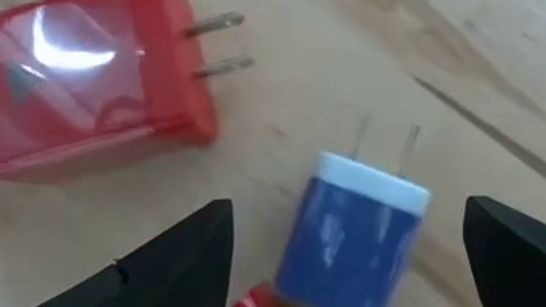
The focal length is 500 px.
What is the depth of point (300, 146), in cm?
14.7
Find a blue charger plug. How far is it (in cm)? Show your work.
Location: (362, 211)
Endpoints: (296, 219), (405, 261)
Size in pixels = √((405 − 296)² + (261 − 219)²) = 117 px
Real size ≈ 2.9 cm
Depth = focal length × real size ÷ size in pixels = 500 × 2.9 ÷ 117 = 12.4 cm
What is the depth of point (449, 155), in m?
0.143
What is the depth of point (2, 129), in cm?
12.8
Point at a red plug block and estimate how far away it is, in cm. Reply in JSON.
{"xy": [91, 92], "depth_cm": 12.9}
